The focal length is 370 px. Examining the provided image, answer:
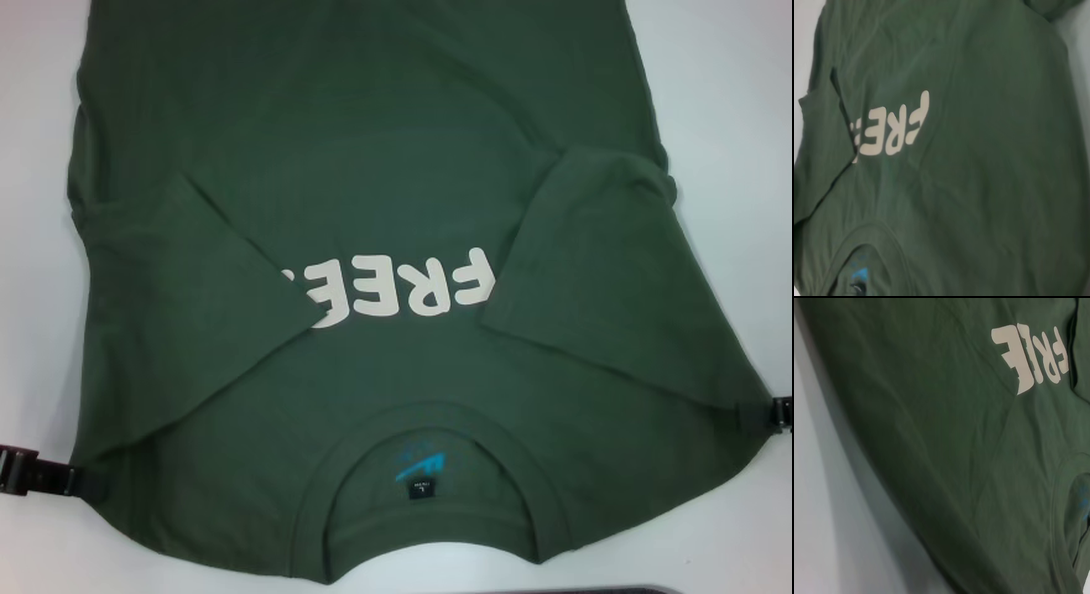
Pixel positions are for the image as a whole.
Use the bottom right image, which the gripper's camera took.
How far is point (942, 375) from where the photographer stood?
230 millimetres

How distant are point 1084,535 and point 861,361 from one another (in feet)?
0.857

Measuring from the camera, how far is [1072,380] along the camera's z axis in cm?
40.1

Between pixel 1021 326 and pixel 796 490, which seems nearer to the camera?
pixel 796 490

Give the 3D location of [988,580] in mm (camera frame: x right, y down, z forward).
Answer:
(27, 79, 222)

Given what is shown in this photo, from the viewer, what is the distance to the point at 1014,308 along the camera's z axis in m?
0.329

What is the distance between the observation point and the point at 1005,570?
240 mm

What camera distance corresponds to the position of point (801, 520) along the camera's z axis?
0.148 m

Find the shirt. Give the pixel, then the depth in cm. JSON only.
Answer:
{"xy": [936, 452], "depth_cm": 21.0}

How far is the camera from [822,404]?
0.546 ft

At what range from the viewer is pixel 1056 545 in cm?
29.9

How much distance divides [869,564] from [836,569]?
1.7 centimetres

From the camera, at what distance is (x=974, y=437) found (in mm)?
243

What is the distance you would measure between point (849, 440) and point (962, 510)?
3.23 inches

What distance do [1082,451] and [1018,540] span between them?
0.156 m

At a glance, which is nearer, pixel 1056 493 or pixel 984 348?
pixel 984 348

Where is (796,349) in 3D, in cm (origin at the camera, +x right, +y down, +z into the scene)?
(-6.3, -4.2, 16.2)

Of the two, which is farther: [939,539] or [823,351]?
[939,539]
